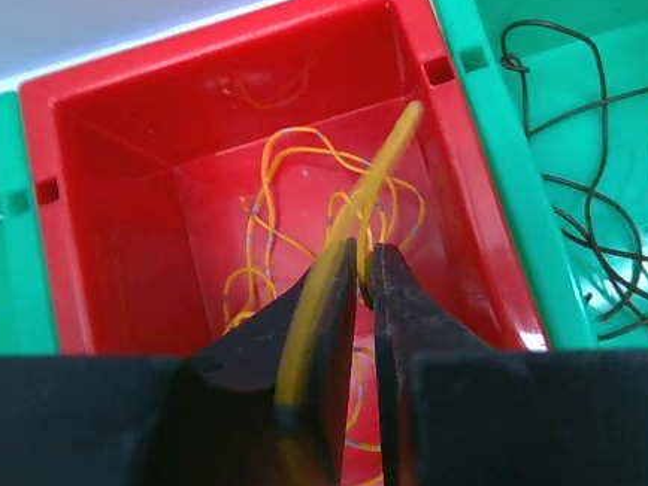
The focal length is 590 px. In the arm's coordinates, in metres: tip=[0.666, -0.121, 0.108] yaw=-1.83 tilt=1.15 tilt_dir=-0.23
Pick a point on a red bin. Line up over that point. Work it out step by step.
Red bin: at (114, 210)
Where the gripper would land: (387, 281)
Error right in the picture ≈ -0.078 m
Error up in the picture ≈ 0.017 m
Picture right, in the arm's axes = (cos(yaw), sin(yaw)) = (cos(-1.83), sin(-1.83)) = (-0.256, -0.967)
Picture up, in the arm's axes = (-sin(yaw), cos(yaw)) = (0.967, -0.256)
Move = error right × picture right + error up × picture up = -0.078 × (-0.256, -0.967) + 0.017 × (0.967, -0.256) = (0.036, 0.071) m
New position = tip + move = (0.666, -0.121) + (0.036, 0.071) = (0.702, -0.050) m
Distance to move = √(0.036² + 0.071²) = 0.080 m
Lined up already (within 0.02 m)? 0.080 ≥ 0.02, so no
